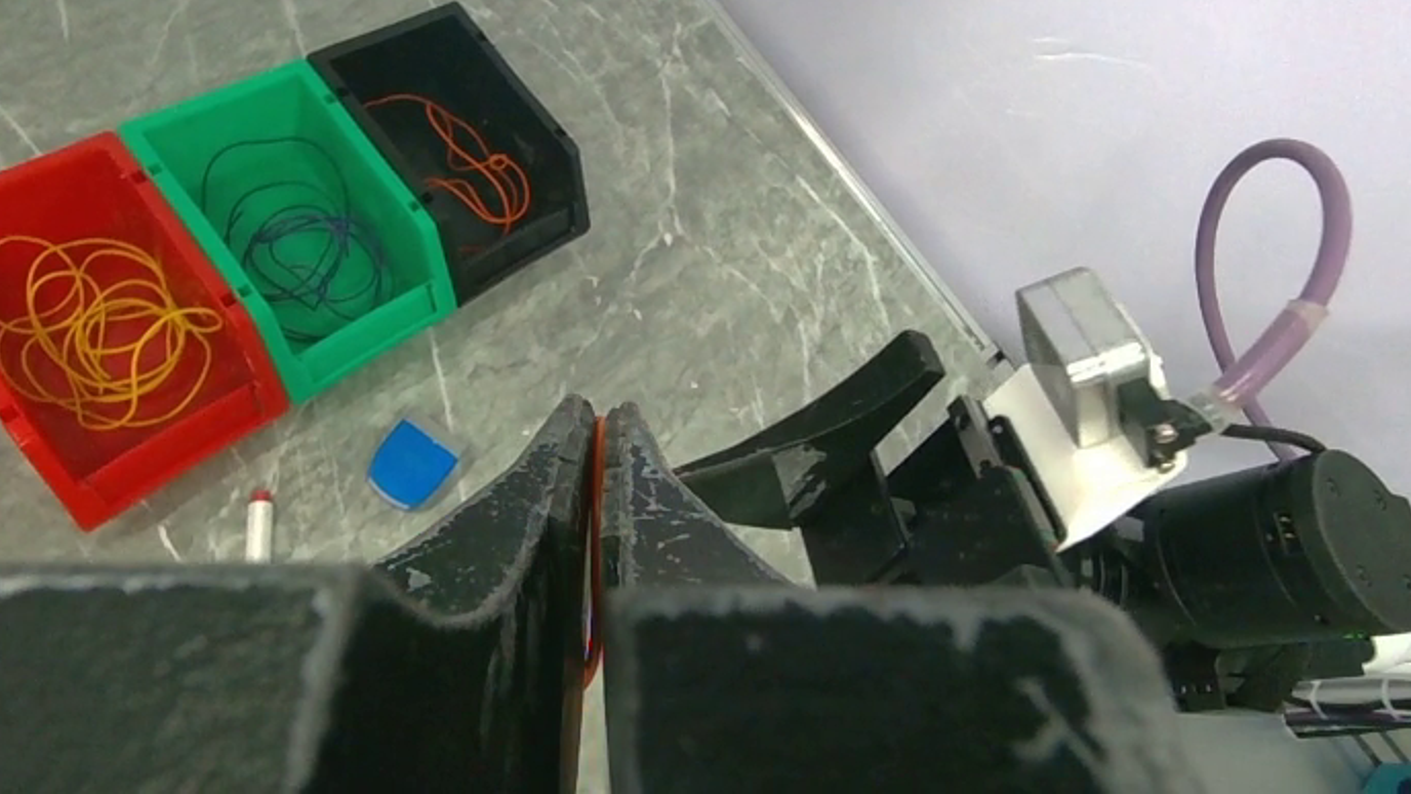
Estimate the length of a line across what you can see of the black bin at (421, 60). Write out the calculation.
True size: about 18.3 cm
Opposite edges: (393, 24), (537, 256)
Size in the image = sqrt((537 - 393)^2 + (256 - 24)^2) = 273 px
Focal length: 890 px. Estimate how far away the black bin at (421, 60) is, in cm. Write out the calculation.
Depth = focal length * true size / size in the image = 890 * 18.3 / 273 = 59.7 cm
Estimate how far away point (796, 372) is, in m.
0.697
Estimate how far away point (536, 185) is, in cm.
64.9
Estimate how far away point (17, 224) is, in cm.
48.8
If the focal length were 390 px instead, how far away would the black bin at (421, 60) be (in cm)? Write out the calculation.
Depth = focal length * true size / size in the image = 390 * 18.3 / 273 = 26.1 cm
